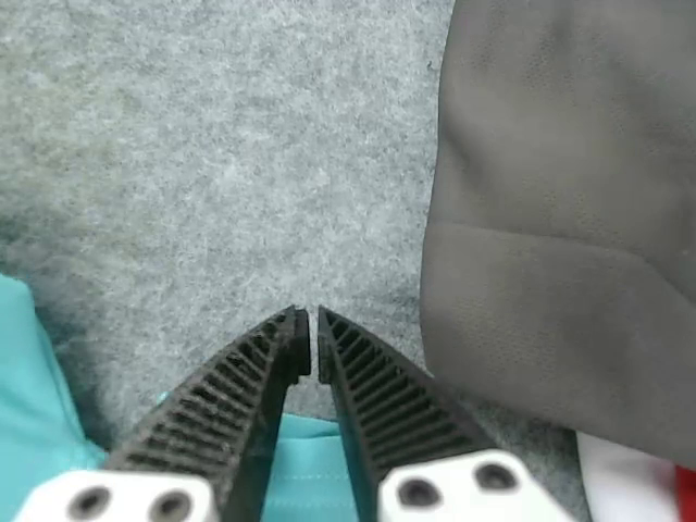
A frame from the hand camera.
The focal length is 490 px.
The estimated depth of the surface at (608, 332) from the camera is 0.11 metres.
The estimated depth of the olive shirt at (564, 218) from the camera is 0.13 metres.
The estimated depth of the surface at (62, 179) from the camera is 0.15 metres.
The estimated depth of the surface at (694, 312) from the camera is 0.11 metres.
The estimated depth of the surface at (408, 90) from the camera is 0.17 metres.
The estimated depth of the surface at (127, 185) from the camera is 0.16 metres.
